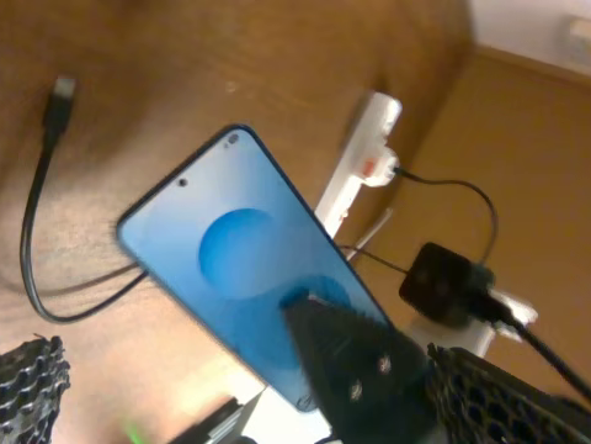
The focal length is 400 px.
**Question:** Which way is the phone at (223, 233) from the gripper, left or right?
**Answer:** Confirmed: left.

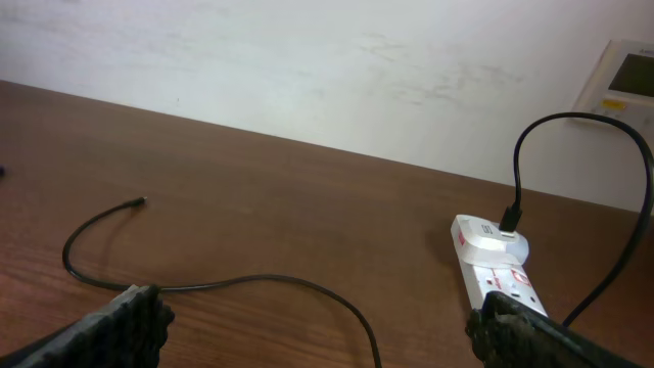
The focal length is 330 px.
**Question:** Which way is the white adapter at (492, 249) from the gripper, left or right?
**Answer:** Confirmed: right.

